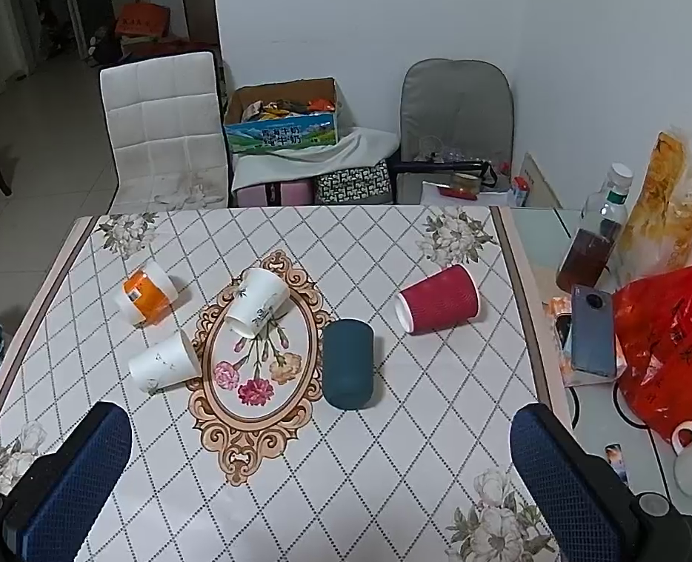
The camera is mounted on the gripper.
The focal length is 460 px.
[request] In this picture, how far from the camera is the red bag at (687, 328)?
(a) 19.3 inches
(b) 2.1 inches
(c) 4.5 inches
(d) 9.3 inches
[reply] (a) 19.3 inches
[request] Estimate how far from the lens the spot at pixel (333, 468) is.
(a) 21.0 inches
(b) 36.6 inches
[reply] (a) 21.0 inches
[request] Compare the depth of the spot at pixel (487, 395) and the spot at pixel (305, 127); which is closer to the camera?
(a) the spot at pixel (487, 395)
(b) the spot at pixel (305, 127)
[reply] (a) the spot at pixel (487, 395)
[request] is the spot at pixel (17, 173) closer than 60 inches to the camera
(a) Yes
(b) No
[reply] (b) No
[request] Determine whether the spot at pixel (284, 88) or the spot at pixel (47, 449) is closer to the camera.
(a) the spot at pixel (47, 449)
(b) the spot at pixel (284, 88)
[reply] (a) the spot at pixel (47, 449)
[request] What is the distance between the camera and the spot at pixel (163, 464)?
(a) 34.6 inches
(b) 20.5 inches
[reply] (b) 20.5 inches
